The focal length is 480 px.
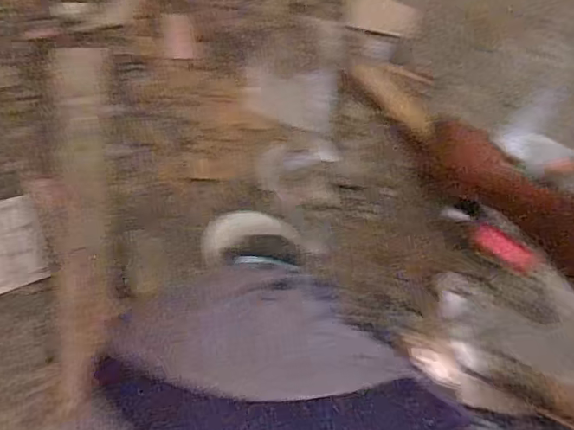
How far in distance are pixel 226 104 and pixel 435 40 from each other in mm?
320

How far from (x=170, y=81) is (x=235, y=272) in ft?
0.836

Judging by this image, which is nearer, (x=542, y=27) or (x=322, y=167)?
(x=322, y=167)

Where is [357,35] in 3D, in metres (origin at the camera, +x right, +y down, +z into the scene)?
(0.097, -0.251, 0.671)

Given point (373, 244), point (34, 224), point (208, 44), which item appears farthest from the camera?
point (373, 244)

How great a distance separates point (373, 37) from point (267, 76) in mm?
170

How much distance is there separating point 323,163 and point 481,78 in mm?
257

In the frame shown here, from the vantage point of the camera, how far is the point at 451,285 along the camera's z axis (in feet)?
2.183

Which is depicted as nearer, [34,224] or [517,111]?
[34,224]

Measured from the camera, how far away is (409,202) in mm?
673

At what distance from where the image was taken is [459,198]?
66.9cm

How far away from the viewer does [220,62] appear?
1.990 feet

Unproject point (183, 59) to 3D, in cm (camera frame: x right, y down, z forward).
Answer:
(-13.1, -19.7, 59.1)

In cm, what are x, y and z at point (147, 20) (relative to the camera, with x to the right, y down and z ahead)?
(-17.4, -24.3, 57.5)

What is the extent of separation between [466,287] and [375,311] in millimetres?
122

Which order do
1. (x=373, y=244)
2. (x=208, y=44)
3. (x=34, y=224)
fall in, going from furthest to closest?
(x=373, y=244)
(x=208, y=44)
(x=34, y=224)

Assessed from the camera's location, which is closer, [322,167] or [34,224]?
[34,224]

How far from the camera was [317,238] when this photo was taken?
64.4 centimetres

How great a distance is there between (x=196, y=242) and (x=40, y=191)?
0.193 m

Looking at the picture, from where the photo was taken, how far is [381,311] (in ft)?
2.154

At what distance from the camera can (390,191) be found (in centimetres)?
67.1

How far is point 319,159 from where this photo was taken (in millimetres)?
645

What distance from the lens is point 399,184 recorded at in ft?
2.200
